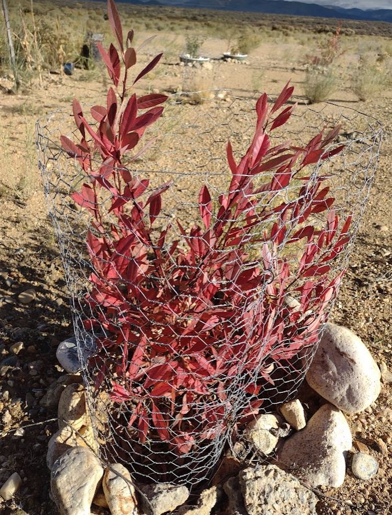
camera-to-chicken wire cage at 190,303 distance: 1093 mm
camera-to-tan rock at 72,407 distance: 1169 mm
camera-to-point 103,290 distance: 1051 mm
